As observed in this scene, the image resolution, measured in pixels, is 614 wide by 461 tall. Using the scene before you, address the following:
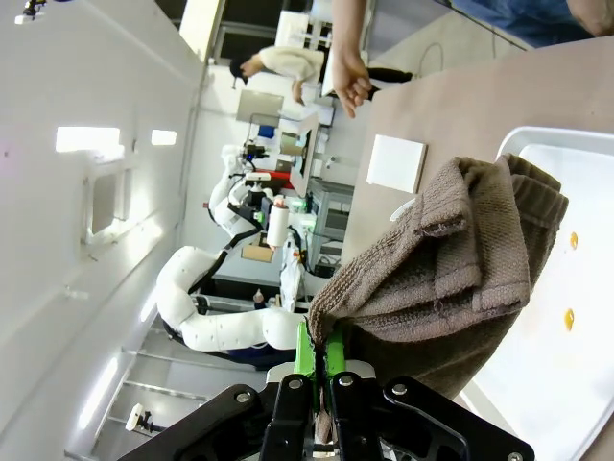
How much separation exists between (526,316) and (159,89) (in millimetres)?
4359

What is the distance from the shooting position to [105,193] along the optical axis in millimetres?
2830

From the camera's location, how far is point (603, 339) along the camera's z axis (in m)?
0.237

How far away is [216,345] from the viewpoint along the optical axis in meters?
1.031

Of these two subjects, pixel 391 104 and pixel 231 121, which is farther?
pixel 231 121

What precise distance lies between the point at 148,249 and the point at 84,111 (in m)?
2.395

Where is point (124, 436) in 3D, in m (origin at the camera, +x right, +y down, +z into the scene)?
(-1.723, 1.857, 2.625)

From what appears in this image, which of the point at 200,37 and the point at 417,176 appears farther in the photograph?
the point at 200,37

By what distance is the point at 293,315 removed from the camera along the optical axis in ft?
3.365

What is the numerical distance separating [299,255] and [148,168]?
247.9cm

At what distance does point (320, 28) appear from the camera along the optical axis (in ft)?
14.652

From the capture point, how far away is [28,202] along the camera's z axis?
1687 millimetres

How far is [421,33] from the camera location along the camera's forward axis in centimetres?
264.2

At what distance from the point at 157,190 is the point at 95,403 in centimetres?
284.2

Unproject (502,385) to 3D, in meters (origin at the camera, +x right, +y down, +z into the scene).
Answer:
(0.247, 0.186, 0.371)

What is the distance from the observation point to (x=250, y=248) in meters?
3.370

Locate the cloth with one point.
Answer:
[451, 259]

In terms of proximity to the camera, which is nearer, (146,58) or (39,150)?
(39,150)
